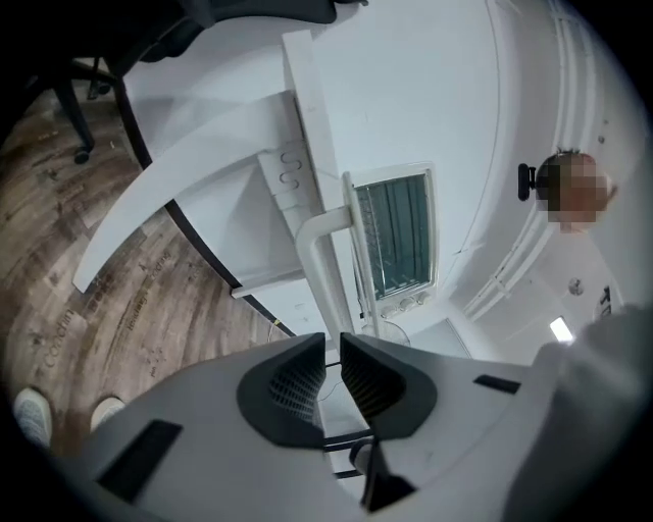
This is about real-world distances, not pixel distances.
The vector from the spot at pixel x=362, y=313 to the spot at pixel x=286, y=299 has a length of 886 mm.
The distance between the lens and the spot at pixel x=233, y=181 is 584 mm.
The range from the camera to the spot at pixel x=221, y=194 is 606 mm.
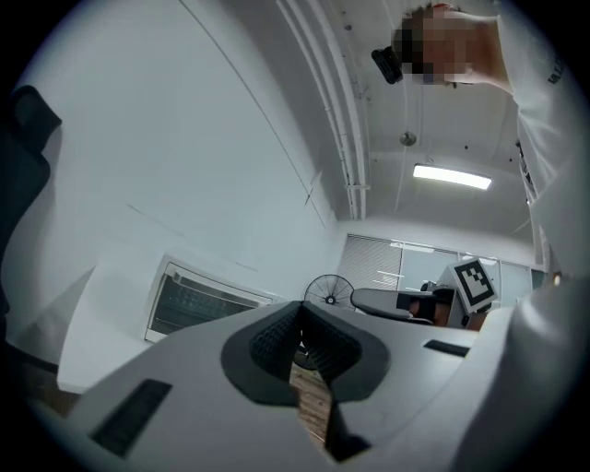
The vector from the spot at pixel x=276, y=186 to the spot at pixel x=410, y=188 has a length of 2995 mm.
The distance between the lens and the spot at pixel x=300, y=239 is 1711 mm.
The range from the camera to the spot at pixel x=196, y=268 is 308 mm.
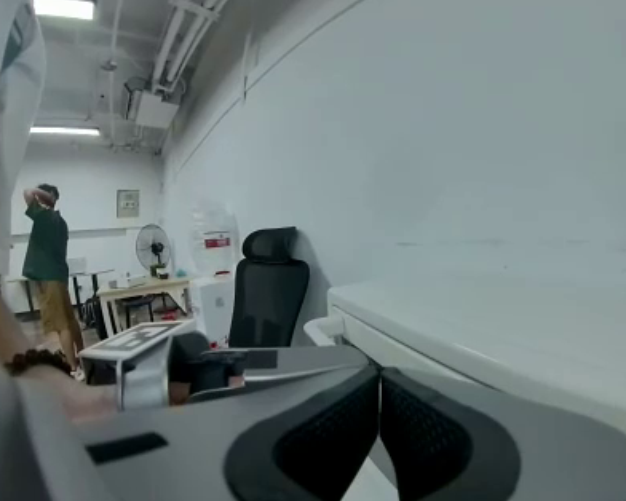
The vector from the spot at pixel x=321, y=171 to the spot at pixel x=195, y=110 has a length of 2693 mm.
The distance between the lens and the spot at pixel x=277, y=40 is 1340 mm.
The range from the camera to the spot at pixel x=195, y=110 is 2738 mm.
